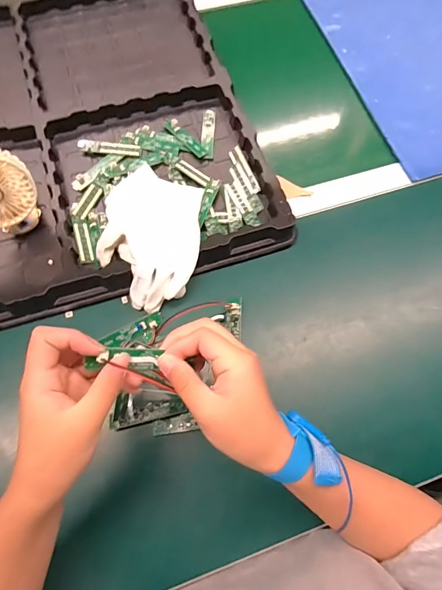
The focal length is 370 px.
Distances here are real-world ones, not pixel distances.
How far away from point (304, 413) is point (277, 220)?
0.763 ft

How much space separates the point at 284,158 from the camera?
4.152 feet

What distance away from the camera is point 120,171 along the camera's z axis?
0.503 metres

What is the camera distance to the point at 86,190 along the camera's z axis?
1.622 feet

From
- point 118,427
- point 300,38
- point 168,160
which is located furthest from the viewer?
point 300,38

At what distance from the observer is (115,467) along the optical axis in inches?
15.80

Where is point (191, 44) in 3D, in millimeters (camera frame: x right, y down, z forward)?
(-50, -413, 628)

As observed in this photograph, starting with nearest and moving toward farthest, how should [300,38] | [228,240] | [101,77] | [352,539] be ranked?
[352,539], [228,240], [101,77], [300,38]

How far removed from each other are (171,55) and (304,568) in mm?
713

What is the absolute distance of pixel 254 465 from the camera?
0.833 feet

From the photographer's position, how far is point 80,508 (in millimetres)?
375

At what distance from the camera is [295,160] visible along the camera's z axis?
127.2 cm

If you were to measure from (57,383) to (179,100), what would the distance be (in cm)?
47.2

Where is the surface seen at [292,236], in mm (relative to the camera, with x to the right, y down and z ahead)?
(94, -75, 486)

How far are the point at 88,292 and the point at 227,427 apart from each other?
0.266 m

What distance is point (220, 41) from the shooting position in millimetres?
989

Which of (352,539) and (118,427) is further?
(118,427)

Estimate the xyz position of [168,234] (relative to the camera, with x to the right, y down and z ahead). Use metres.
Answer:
(-0.063, -0.071, 0.442)

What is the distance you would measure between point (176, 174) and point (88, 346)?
32.9 centimetres

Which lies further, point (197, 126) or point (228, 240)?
point (197, 126)

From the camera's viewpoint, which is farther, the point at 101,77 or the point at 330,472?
the point at 101,77

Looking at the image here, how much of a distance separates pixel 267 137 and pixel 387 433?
41.12 inches

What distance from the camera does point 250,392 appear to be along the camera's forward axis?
250 millimetres
